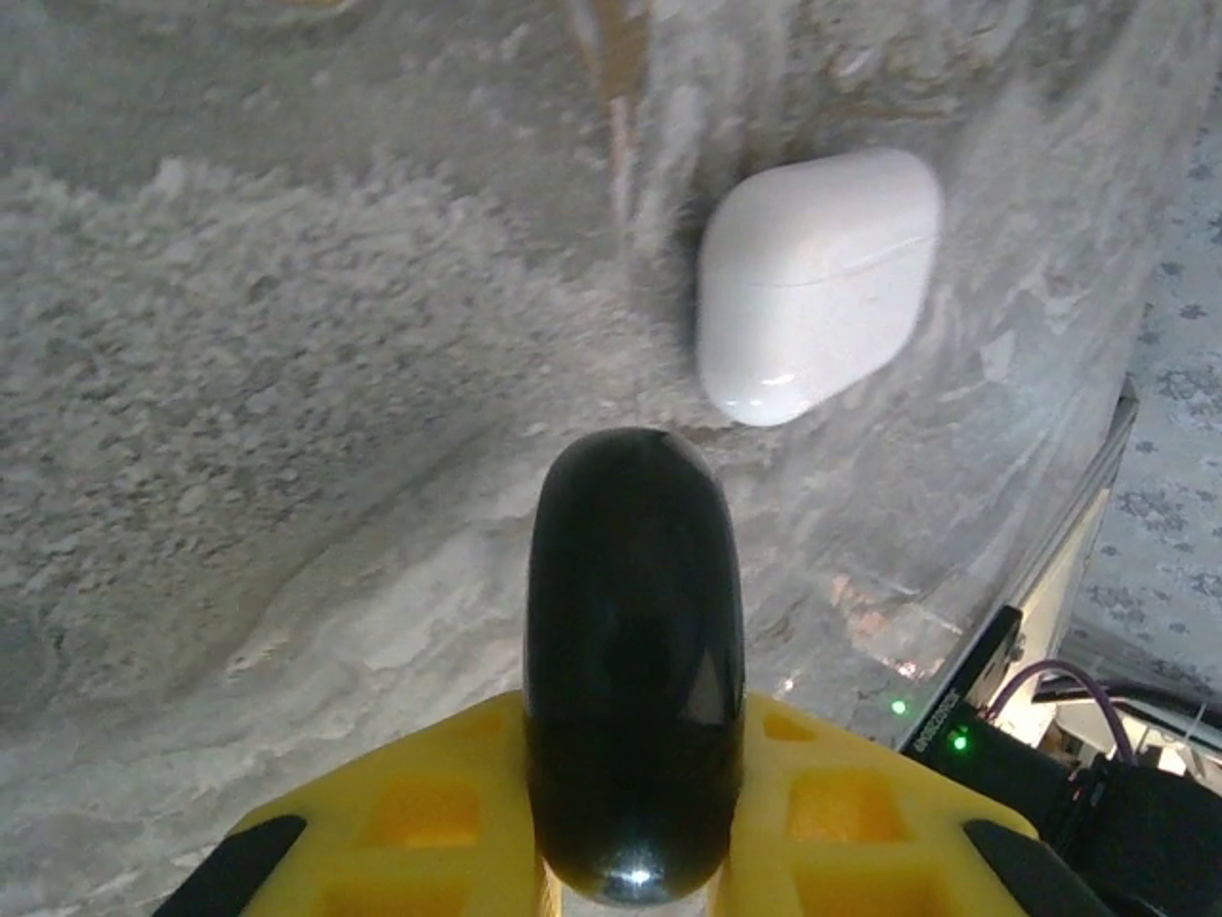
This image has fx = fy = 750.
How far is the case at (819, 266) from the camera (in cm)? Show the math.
True size ≈ 4.2 cm
Edges: (819, 159), (819, 404)
Apparent size = 404 - 159 = 245 px
Depth = focal length · true size / apparent size = 750 · 4.2 / 245 = 12.9 cm
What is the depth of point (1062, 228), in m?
0.269
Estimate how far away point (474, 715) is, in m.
0.080
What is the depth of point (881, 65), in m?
0.148
